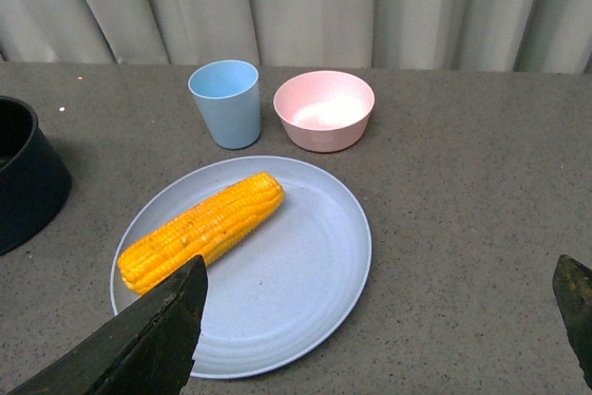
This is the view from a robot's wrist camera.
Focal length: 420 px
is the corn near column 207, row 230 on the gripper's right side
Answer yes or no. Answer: No
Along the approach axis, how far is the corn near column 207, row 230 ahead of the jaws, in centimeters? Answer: 21.0 centimeters
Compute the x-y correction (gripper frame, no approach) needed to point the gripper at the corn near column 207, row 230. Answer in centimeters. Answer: 12.1 centimeters left, 15.4 centimeters down
